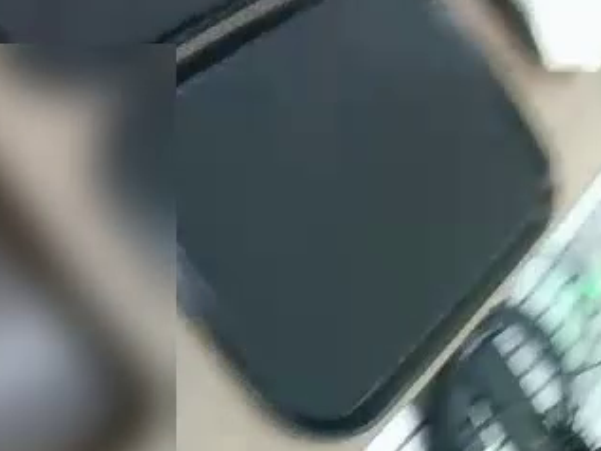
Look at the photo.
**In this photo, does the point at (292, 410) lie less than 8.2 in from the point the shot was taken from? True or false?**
false

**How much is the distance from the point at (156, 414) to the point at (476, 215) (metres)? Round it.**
approximately 0.31 m

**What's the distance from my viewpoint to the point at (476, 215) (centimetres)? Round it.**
approximately 55 cm

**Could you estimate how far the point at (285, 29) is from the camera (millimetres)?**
approximately 496 mm

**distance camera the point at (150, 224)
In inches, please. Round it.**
approximately 16 in

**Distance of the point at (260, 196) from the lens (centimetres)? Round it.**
approximately 45 cm

